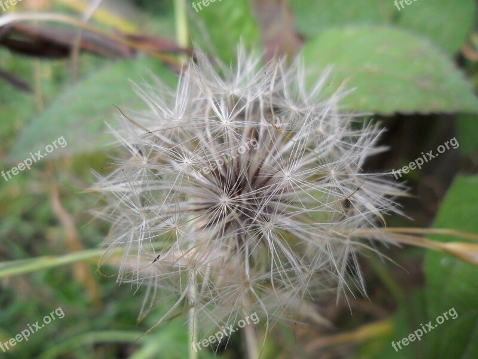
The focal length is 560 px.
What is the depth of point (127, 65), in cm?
10.9
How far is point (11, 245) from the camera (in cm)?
13.3
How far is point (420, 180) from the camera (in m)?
0.122
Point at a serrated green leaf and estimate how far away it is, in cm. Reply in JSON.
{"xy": [87, 110], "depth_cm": 10.3}
